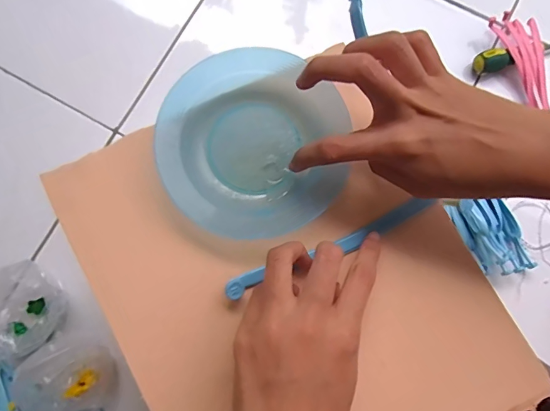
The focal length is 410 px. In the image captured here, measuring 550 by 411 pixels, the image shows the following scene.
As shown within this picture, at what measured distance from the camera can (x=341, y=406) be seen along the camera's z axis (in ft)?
0.72

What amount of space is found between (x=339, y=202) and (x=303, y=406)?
0.13 m

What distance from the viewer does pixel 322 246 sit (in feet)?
0.78

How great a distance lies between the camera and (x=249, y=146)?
293 mm

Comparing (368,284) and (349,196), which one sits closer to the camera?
(368,284)

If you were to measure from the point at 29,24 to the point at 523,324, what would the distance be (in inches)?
32.89

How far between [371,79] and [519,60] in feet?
1.46

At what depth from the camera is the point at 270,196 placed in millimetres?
286

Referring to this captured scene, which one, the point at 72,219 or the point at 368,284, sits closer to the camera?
the point at 368,284

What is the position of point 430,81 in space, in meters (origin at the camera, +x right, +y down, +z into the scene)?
(0.090, -0.073, 0.239)

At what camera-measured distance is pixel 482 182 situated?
0.746 feet

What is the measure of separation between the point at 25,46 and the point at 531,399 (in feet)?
2.52

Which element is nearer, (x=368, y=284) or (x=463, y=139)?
(x=463, y=139)

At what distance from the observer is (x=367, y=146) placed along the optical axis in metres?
0.23

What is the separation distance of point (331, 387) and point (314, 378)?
1.0 cm

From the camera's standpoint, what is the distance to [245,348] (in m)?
0.23

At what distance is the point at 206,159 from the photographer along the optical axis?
0.29 meters

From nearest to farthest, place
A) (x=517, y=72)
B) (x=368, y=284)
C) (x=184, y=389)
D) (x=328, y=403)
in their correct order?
(x=328, y=403) → (x=368, y=284) → (x=184, y=389) → (x=517, y=72)

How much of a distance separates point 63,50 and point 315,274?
2.170 feet

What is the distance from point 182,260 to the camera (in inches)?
11.31

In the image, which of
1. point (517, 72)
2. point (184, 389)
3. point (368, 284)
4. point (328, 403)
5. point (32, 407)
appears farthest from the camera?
point (517, 72)

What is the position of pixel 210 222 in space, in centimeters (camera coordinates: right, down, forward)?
(-4.3, 1.1, 27.4)

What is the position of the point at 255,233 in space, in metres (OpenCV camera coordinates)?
(-0.013, 0.019, 0.275)
